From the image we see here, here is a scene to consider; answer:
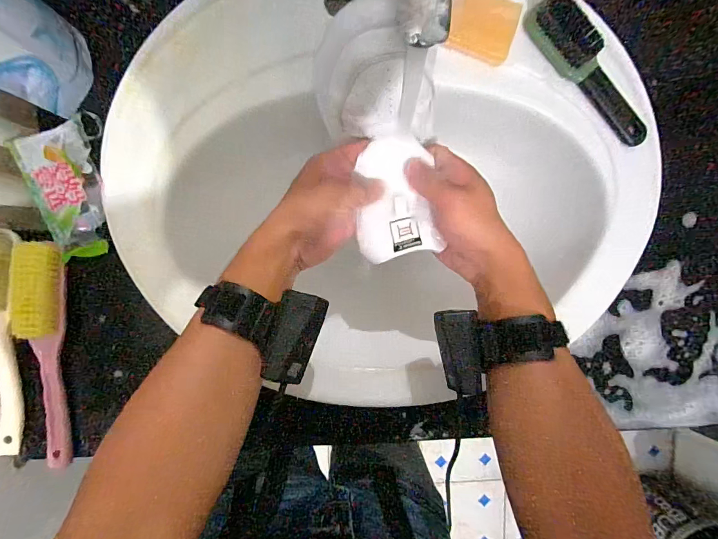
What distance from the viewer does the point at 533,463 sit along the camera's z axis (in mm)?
286

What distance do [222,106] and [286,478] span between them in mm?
419

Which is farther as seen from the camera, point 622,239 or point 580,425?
point 622,239

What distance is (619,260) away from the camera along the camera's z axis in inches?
16.01

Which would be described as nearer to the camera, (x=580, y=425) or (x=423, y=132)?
(x=580, y=425)

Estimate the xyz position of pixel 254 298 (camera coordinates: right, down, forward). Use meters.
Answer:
(-0.081, 0.023, 0.291)

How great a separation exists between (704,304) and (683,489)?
1053mm

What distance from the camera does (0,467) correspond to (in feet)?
1.18

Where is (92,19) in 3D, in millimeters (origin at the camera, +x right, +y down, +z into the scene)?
(-243, -227, 353)

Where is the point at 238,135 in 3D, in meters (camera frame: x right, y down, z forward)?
(-0.120, -0.131, 0.378)

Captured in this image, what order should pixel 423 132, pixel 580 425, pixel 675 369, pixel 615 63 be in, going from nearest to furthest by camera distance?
pixel 580 425 < pixel 423 132 < pixel 615 63 < pixel 675 369

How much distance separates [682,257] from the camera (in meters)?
0.42

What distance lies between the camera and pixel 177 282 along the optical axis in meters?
0.38

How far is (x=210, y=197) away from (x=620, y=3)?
511 millimetres

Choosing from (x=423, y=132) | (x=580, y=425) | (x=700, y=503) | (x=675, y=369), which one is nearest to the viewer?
(x=580, y=425)

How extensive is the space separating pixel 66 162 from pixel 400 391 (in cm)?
38.6

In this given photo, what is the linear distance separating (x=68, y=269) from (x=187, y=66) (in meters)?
0.22

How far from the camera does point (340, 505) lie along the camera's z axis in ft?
1.47

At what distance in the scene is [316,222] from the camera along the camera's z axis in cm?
31.3

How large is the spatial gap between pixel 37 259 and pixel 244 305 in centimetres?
22.0

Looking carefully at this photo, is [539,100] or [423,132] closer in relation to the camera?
[423,132]

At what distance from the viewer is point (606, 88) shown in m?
0.38

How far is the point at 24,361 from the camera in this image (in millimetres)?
371
